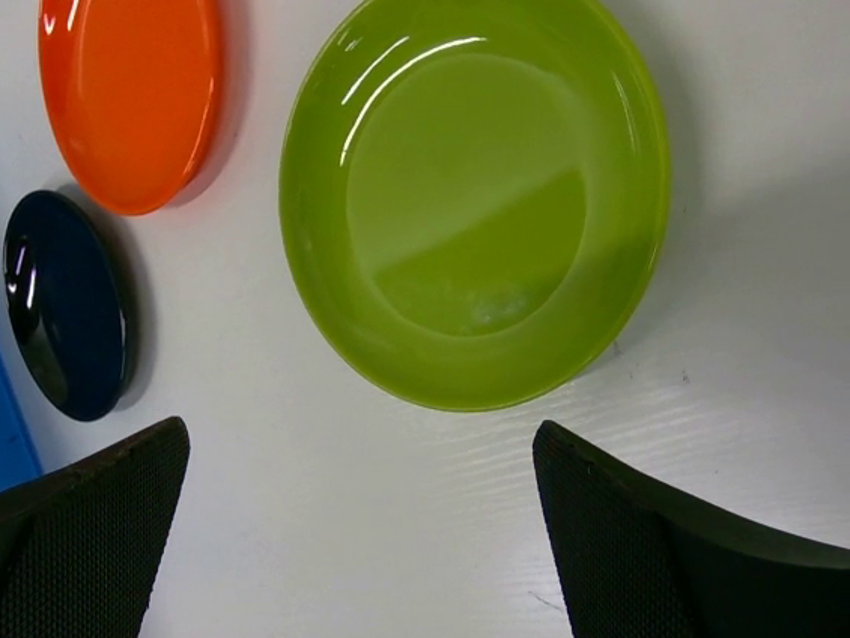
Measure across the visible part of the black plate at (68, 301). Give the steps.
Actual size ≈ 14.7 cm
Edge pixels: (33, 191), (98, 419)
Size in pixels = √((98 − 33)² + (419 − 191)²) = 237 px
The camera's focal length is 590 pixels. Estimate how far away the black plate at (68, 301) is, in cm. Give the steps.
Depth = focal length × actual size ÷ size in pixels = 590 × 14.7 ÷ 237 = 36.6 cm
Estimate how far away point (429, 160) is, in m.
0.216
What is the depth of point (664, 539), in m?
0.080
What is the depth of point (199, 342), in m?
0.327
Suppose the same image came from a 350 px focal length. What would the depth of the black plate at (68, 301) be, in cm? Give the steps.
Depth = focal length × actual size ÷ size in pixels = 350 × 14.7 ÷ 237 = 21.7 cm
